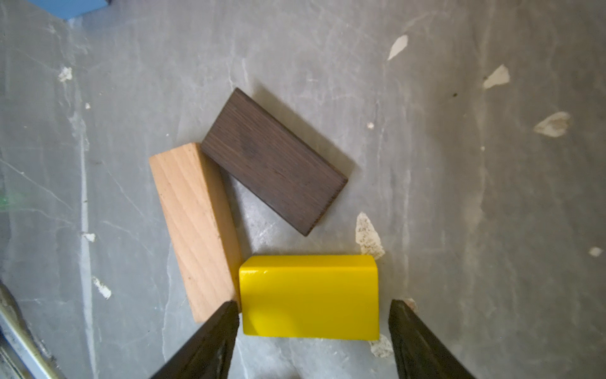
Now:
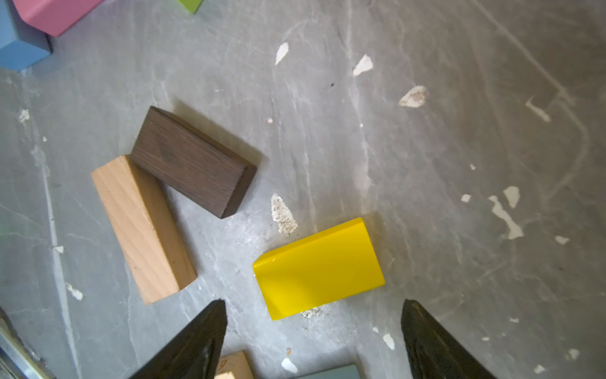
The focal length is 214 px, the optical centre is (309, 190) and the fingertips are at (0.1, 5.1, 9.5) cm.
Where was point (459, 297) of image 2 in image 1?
[566, 362]
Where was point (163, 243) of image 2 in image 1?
[227, 255]
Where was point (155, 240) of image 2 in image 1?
[218, 250]
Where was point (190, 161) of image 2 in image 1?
[278, 162]
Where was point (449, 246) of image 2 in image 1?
[565, 303]
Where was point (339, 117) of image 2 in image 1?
[457, 134]
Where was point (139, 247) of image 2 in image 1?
[199, 255]
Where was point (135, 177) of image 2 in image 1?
[204, 170]
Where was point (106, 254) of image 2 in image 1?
[146, 251]
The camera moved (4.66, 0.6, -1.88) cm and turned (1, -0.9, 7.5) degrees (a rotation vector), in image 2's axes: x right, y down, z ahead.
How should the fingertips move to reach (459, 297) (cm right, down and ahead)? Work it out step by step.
Match in image 1: (566, 362)
Lens distortion: small
Without the rotation = (566, 362) rotated by (-1, 0.9, -7.5) degrees = (599, 335)
Disparity in x = 599 - 459 = 140 px
Pixels from centre = 599 - 309 = 290 px
Depth = (focal length · move right - pixels from centre · move ahead) / disparity = (214 · 4.66 - 290 · (-1.88)) / 140 = (997.24 - (-545.2)) / 140 = 1542.44 / 140 = 11.0 cm
Right of the camera ≈ 7.7 cm
Down from the camera ≈ 5.1 cm
Offset = (right, down, depth) - fingertips = (7.7, 5.1, 11.0) - (0.1, 5.1, 9.5) = (7.6, 0.0, 1.5) cm
Is that point where the fingertips would close? no
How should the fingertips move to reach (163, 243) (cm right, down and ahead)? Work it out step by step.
Match in image 1: (227, 255)
Lens distortion: small
Without the rotation = (227, 255) rotated by (-1, 0.9, -7.5) degrees = (240, 269)
Disparity in x = 240 - 163 = 77 px
Pixels from centre = 240 - 309 = -69 px
Depth = (focal length · move right - pixels from centre · move ahead) / disparity = (214 · 4.66 - (-69) · (-1.88)) / 77 = (997.24 - 129.72) / 77 = 867.52 / 77 = 11.3 cm
Right of the camera ≈ -7.8 cm
Down from the camera ≈ 2.6 cm
Offset = (right, down, depth) - fingertips = (-7.8, 2.6, 11.3) - (0.1, 5.1, 9.5) = (-7.9, -2.5, 1.8) cm
Is that point where the fingertips would close? no
